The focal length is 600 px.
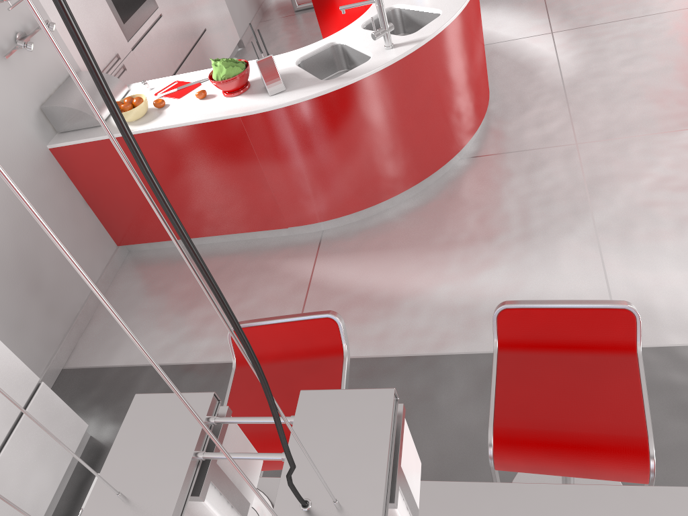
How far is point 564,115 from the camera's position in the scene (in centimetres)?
379

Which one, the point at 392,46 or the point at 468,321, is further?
the point at 392,46

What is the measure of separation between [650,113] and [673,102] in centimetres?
16

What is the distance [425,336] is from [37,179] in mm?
2277

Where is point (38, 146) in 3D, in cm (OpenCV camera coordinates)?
(-170, -62, 331)

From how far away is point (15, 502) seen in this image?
2.41m

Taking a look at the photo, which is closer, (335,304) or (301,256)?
(335,304)

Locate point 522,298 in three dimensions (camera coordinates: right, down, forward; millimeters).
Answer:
(847, 193, 2831)

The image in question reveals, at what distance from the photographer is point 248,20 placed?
621 centimetres

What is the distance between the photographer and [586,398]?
1592 millimetres

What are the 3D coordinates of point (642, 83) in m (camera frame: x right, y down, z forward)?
(1.91, -1.12, 3.81)

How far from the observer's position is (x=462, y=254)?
3.14m

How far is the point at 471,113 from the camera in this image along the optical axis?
11.9 feet

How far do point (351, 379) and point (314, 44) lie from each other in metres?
1.91

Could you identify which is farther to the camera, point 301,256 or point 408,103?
point 301,256

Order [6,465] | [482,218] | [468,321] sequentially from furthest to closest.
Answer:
[482,218] > [468,321] > [6,465]

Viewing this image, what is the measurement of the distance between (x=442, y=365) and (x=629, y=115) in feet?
6.86

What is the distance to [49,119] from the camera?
3383 millimetres

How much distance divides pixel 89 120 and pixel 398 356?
2165 millimetres

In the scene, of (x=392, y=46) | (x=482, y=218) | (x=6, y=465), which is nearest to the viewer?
(x=6, y=465)

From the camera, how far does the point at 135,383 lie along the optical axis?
3096mm

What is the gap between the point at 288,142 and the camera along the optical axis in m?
3.13

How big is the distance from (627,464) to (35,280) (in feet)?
9.71
